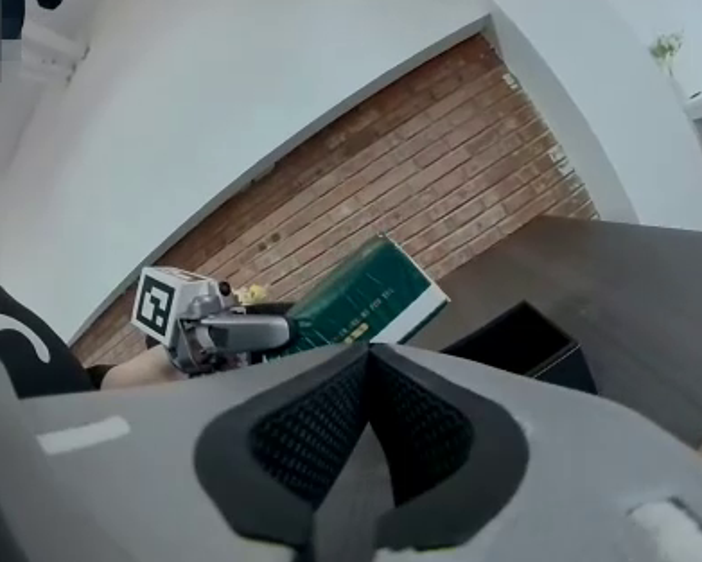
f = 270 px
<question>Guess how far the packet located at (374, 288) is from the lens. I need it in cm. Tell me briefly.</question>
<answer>It's 20.6 centimeters away.</answer>
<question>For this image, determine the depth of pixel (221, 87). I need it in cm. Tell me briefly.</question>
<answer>About 61.2 centimeters.</answer>
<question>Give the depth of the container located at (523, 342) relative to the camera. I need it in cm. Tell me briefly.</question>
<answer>26.4 centimeters from the camera.</answer>
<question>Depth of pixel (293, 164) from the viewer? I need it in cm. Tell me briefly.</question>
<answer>74.1 centimeters, roughly.</answer>
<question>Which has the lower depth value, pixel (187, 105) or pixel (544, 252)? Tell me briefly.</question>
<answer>Going with pixel (544, 252).</answer>
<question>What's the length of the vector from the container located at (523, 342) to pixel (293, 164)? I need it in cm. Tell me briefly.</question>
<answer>About 72.4 centimeters, straight-line.</answer>
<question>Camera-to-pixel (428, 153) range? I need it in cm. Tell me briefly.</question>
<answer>Looks like 67.1 centimeters.</answer>
